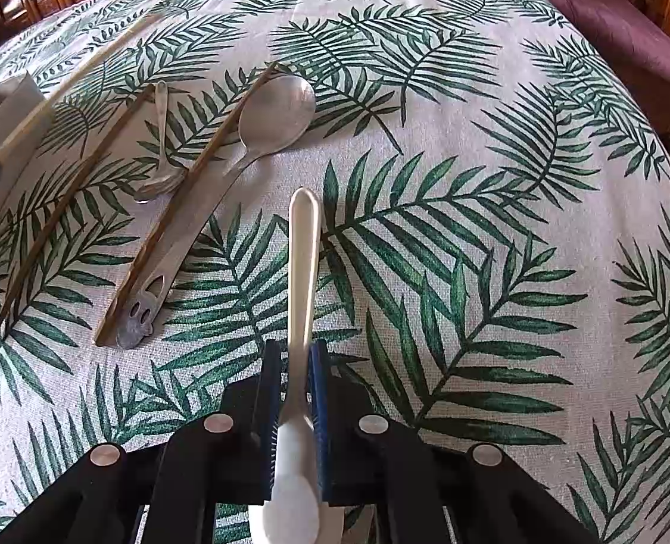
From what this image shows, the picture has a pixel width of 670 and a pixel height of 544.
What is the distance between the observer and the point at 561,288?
13.8 centimetres

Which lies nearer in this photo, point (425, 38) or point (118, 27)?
point (425, 38)

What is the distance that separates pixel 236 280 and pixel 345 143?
0.09m

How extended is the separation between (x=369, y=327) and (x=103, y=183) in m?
0.17

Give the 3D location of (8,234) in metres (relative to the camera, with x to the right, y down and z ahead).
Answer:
(-0.217, -0.024, 0.172)

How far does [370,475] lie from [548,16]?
1.454 ft

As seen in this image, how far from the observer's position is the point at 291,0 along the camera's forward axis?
289 millimetres

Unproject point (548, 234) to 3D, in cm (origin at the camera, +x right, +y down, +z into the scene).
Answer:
(10.1, -1.7, 15.1)

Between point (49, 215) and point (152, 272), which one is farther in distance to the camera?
point (49, 215)

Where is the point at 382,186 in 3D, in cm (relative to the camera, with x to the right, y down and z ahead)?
(2.2, -3.9, 16.7)

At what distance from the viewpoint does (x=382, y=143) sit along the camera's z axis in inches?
7.11

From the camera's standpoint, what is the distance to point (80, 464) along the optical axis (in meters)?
0.06

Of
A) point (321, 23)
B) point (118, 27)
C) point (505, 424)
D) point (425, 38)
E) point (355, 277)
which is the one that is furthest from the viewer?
point (118, 27)

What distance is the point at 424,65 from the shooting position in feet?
0.71

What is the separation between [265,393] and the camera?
0.09 metres

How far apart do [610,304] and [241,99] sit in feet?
0.75

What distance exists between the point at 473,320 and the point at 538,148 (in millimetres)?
114

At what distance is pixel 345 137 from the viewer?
18.4cm

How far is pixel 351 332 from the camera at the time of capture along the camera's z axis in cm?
13.6

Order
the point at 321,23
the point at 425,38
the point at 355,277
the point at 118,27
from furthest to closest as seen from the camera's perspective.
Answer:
the point at 118,27
the point at 321,23
the point at 425,38
the point at 355,277

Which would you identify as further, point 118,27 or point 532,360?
point 118,27

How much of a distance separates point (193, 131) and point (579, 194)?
0.22 m

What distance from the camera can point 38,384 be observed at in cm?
12.6
